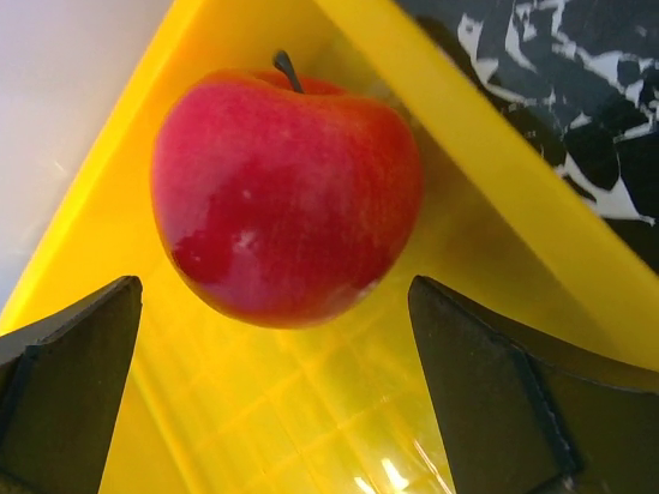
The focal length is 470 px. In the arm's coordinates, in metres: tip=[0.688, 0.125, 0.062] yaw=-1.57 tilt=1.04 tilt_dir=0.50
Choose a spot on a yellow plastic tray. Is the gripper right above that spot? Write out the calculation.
Yellow plastic tray: at (244, 417)
Spot straight below the gripper: (274, 289)
Error right in the picture ≈ -0.052 m
Error up in the picture ≈ -0.069 m
Picture right, in the arm's axes = (cos(yaw), sin(yaw)) = (cos(-1.57), sin(-1.57)) = (0.001, -1.000)
Picture up, in the arm's axes = (-sin(yaw), cos(yaw)) = (1.000, 0.001)
Move = error right * picture right + error up * picture up = -0.052 * (0.001, -1.000) + (-0.069) * (1.000, 0.001) = (-0.069, 0.052) m
Goal = tip + move = (0.688, 0.125) + (-0.069, 0.052) = (0.619, 0.177) m
Length of the move = sqrt((-0.069)^2 + 0.052^2) = 0.086 m
Lined up (within 0.02 m)? 0.086 >= 0.02, so no
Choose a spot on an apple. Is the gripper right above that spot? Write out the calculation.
Apple: at (287, 178)
Spot straight below the gripper: (274, 289)
Error right in the picture ≈ 0.025 m
Error up in the picture ≈ 0.032 m
Picture right, in the arm's axes = (cos(yaw), sin(yaw)) = (cos(-1.57), sin(-1.57)) = (0.001, -1.000)
Picture up, in the arm's axes = (-sin(yaw), cos(yaw)) = (1.000, 0.001)
Move = error right * picture right + error up * picture up = 0.025 * (0.001, -1.000) + 0.032 * (1.000, 0.001) = (0.032, -0.025) m
Goal = tip + move = (0.688, 0.125) + (0.032, -0.025) = (0.720, 0.100) m
Length of the move = sqrt(0.032^2 + (-0.025)^2) = 0.041 m
Lined up (within 0.02 m)? 0.041 >= 0.02, so no
